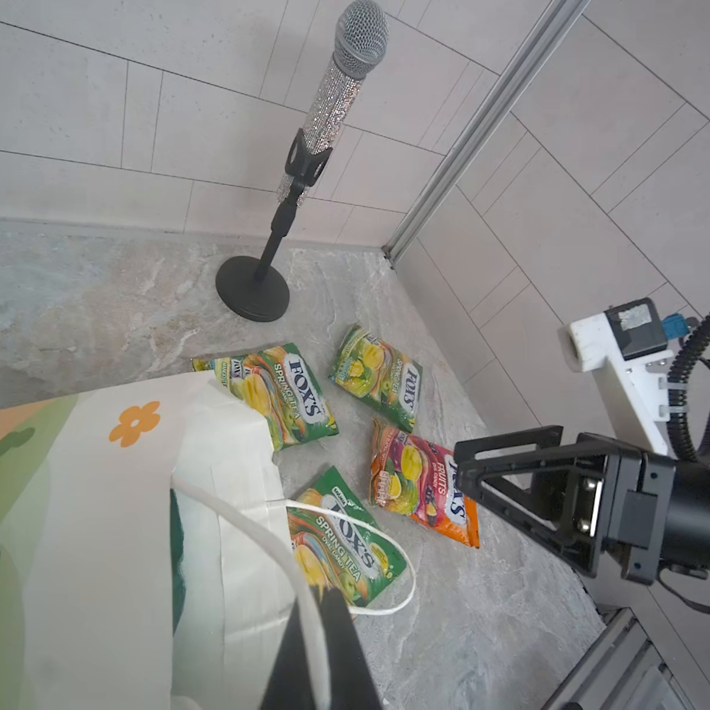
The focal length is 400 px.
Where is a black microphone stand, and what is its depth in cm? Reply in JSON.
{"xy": [252, 287], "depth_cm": 58.0}
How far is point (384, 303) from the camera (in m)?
0.723
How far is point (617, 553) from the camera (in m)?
0.214
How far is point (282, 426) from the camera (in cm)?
46.9
